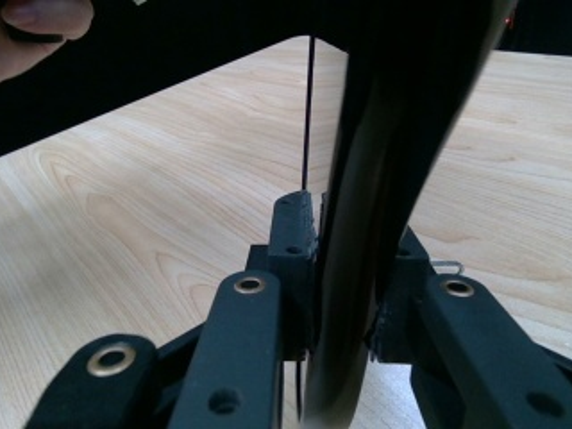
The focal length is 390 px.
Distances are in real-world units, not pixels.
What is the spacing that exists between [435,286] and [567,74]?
42.4 centimetres

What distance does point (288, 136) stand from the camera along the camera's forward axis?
1.201 feet

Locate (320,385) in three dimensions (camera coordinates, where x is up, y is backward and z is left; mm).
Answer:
(-40, -91, -8)

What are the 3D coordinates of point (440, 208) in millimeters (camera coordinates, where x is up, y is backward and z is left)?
(4, -248, -101)

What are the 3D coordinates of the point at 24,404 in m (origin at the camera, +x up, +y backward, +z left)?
(-0.091, -0.187, 0.124)

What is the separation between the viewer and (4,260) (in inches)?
11.26

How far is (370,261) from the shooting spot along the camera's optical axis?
0.229 ft

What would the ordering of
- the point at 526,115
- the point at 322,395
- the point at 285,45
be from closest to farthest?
the point at 322,395 < the point at 526,115 < the point at 285,45

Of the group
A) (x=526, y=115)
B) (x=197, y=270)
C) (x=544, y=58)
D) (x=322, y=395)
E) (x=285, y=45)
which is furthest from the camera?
(x=285, y=45)

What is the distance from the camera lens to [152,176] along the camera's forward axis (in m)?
0.350

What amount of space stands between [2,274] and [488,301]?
0.309 metres

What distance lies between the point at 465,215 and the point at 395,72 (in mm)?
214

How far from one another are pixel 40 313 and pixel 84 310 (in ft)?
0.095

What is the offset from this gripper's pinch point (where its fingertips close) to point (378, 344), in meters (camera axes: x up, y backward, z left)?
(-0.020, 0.028, -0.007)

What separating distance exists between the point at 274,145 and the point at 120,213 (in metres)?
0.143

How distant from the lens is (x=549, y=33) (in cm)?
145.3

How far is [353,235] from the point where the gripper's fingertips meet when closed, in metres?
0.045

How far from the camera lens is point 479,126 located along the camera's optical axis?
325mm

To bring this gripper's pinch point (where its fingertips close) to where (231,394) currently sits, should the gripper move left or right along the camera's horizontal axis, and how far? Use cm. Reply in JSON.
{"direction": "left", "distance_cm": 2.0}

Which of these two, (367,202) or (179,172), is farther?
(179,172)

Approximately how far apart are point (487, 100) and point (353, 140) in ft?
1.195

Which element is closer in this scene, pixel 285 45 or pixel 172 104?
pixel 172 104

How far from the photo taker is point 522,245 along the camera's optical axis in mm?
211

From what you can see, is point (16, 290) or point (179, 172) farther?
point (179, 172)

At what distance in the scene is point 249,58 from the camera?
23.72 inches

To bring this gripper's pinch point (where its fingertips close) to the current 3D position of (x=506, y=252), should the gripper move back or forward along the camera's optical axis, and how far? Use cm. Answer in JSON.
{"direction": "forward", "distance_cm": 9.7}

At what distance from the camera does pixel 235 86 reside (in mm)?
506
